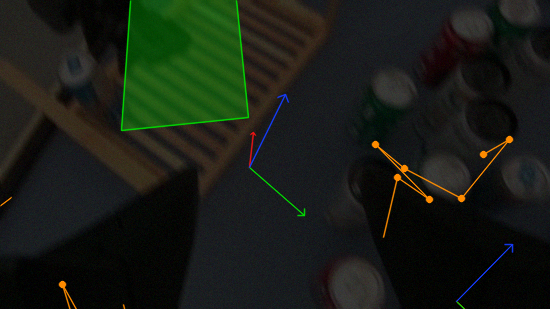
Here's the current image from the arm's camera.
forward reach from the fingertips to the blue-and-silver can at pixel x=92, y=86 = 352 mm
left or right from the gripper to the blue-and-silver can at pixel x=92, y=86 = left
